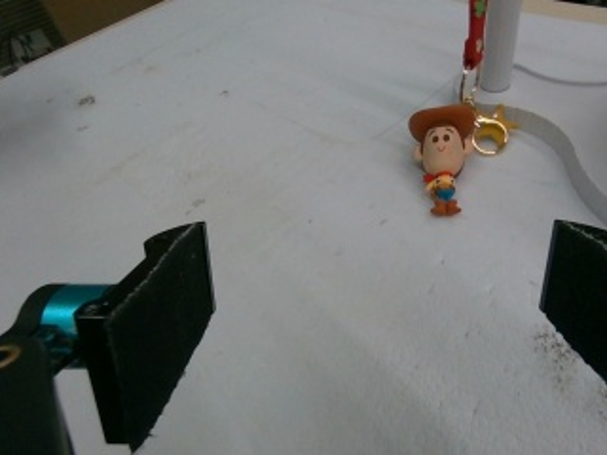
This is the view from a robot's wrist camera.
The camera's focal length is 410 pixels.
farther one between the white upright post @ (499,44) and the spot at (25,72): spot at (25,72)
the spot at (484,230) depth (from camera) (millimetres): 217
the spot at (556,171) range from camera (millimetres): 232
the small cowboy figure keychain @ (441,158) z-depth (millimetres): 234
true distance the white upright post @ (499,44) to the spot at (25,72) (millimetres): 544
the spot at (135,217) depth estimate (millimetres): 288
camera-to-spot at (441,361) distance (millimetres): 177
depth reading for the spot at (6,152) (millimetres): 395
